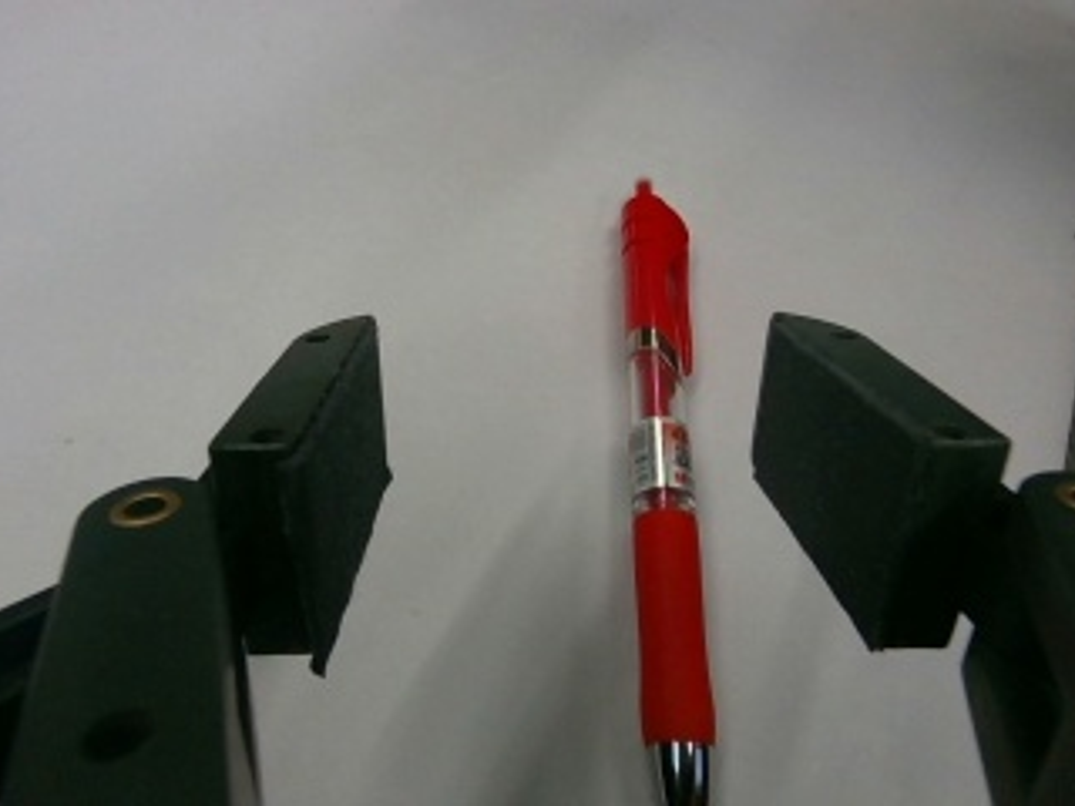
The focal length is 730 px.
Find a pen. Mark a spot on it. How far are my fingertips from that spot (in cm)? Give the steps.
Where the fingertips would meet: pixel (552, 371), depth ≈ 10.8 cm
Pen: pixel (676, 696), depth ≈ 11.5 cm
Ahead = object depth - fingertip depth = 11.5 - 10.8 = 0.7 cm
Right of the fingertips ≈ 2.0 cm
Down from the fingertips ≈ 5.1 cm
Straight-line distance = √(ahead² + right² + down²) = √(0.7² + 2.0² + 5.1²) = 5.5 cm
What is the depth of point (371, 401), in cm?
9.9
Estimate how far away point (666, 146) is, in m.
0.206
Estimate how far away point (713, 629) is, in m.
0.128
